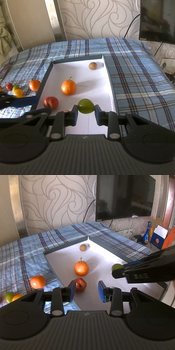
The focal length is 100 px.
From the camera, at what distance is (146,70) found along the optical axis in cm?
28.6

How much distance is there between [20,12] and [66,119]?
0.700 meters

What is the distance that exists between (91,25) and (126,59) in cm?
35.2

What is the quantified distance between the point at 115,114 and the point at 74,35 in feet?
2.018

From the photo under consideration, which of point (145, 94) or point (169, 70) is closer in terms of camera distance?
point (145, 94)

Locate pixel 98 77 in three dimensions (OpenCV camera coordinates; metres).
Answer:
(0.033, -0.030, 0.287)

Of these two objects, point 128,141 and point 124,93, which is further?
point 124,93

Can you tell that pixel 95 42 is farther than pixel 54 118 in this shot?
Yes

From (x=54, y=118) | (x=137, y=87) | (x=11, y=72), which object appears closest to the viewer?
(x=54, y=118)

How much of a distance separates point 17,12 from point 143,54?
749 millimetres

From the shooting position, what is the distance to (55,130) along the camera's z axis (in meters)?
0.062

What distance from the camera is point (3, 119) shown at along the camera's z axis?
3.47 inches

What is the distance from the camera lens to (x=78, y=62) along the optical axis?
0.318 meters

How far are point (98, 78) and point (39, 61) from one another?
0.955 feet

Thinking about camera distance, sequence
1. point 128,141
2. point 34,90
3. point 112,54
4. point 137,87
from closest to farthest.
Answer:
point 128,141, point 137,87, point 34,90, point 112,54

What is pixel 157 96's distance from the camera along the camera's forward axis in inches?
8.40

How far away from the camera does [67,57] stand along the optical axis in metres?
0.397

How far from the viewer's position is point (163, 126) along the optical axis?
159 mm

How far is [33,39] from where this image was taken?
53.8 centimetres

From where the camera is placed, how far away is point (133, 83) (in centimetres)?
25.8

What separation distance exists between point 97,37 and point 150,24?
13.86 inches

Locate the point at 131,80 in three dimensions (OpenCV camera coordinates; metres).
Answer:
(0.125, -0.018, 0.266)

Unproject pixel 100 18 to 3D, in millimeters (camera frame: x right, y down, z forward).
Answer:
(76, -405, 483)
